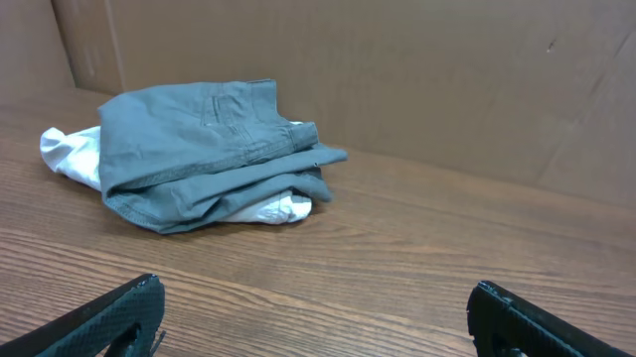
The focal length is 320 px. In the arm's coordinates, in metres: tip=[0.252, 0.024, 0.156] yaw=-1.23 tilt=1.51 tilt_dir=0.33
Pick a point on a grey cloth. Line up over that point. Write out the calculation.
Grey cloth: pixel (204, 153)
Where the gripper would land: below the picture
Offset right in the picture ~ -0.111 m
Offset up in the picture ~ 0.267 m
Picture right, in the arm's axes = (cos(yaw), sin(yaw)) = (cos(-1.23), sin(-1.23)) = (0.334, -0.942)
Picture up, in the arm's axes = (-sin(yaw), cos(yaw)) = (0.942, 0.334)
Move = offset right * picture right + offset up * picture up = -0.111 * (0.334, -0.942) + 0.267 * (0.942, 0.334) = (0.214, 0.194) m
New position = tip + move = (0.252, 0.024) + (0.214, 0.194) = (0.466, 0.218) m
Distance to move = sqrt(0.214**2 + 0.194**2) = 0.289 m
Lined up already (within 0.02 m)? 0.289 >= 0.02, so no
